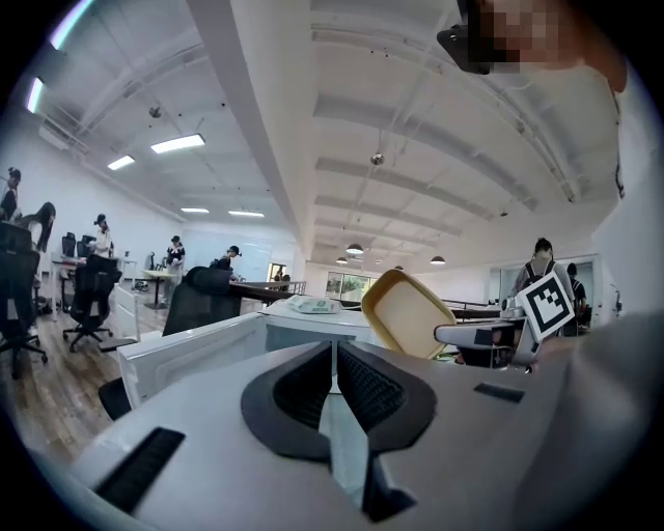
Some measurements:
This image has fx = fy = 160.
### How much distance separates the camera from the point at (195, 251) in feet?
14.9

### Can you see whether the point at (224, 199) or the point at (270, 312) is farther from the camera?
point at (224, 199)

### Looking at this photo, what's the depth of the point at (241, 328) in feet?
1.0

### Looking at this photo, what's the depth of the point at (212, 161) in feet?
9.7

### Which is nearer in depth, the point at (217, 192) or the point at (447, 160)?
point at (447, 160)

